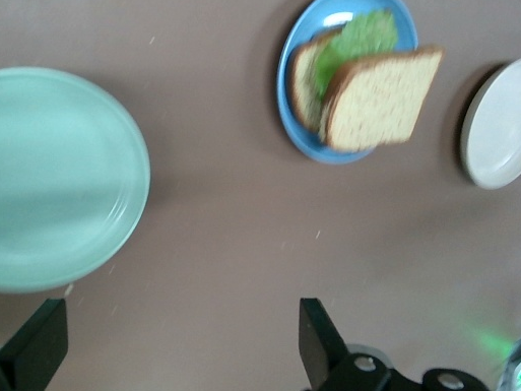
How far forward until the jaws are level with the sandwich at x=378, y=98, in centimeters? 26.7 cm.
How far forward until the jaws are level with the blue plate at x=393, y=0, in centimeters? 30.3 cm.
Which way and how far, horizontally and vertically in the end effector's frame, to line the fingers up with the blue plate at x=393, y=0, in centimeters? 22.0 cm right, 21.6 cm up.
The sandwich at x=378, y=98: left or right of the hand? Right.
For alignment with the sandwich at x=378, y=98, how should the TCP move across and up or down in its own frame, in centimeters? 19.1 cm right, 10.3 cm up.
